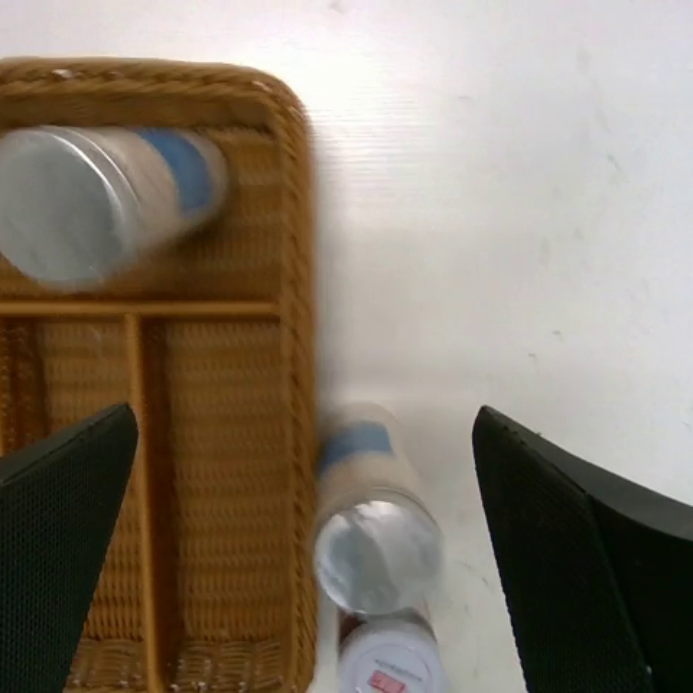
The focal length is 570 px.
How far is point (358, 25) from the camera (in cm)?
34.3
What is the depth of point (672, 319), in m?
0.377
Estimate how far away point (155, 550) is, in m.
0.359
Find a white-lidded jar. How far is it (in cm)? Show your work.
Location: (77, 202)
Edge pixels: (100, 283), (103, 128)
Size in the image = √((103 - 100)² + (283 - 128)²) = 155 px
Physical size ≈ 6.2 cm
Depth = focal length × physical size / size in the image = 570 × 6.2 / 155 = 22.8 cm
